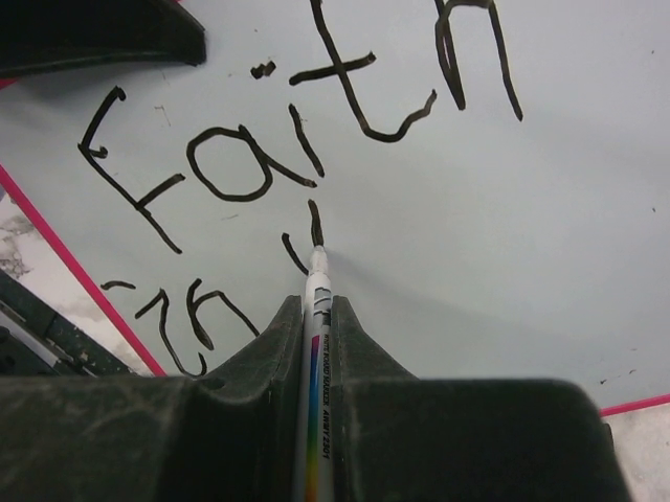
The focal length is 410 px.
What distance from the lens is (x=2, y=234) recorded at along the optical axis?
47.7cm

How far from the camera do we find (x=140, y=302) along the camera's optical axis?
0.210m

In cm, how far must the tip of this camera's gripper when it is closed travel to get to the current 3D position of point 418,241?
6.3

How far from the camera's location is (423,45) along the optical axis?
14.9 cm

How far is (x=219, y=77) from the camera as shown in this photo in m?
0.156

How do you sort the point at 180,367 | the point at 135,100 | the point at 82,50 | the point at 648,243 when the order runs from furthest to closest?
1. the point at 180,367
2. the point at 648,243
3. the point at 135,100
4. the point at 82,50

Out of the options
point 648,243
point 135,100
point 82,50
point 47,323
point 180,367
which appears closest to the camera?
point 82,50

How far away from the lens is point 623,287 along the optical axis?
7.74 inches

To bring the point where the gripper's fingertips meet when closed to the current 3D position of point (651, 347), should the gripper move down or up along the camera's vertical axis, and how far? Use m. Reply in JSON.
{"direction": "down", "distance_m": 0.030}

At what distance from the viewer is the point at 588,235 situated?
0.184 meters

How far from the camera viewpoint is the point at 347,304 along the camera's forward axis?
134 mm

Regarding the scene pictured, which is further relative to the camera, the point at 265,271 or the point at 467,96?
the point at 265,271

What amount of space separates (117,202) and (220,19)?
0.298 feet

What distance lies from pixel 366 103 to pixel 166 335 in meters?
0.158

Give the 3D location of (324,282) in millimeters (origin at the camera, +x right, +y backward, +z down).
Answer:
(-5, -159, 11)

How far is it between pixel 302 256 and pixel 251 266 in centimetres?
2.5

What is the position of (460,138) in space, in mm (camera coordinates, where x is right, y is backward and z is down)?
(49, -165, -46)

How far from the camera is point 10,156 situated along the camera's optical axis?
0.173 metres

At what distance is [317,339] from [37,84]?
0.149 meters

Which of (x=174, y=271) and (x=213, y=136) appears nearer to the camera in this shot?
(x=213, y=136)

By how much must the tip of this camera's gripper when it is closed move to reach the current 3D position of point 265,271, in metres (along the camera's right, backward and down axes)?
(-0.029, -0.049, -0.011)

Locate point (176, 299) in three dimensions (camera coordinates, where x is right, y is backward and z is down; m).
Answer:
(-0.082, -0.209, 0.024)

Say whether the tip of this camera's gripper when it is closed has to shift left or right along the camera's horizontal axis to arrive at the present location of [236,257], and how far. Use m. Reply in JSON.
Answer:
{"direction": "left", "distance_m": 0.042}

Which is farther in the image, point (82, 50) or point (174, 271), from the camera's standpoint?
point (174, 271)

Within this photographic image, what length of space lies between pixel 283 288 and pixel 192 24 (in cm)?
11.7

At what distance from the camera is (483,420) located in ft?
0.107

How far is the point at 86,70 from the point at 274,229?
9.6 cm
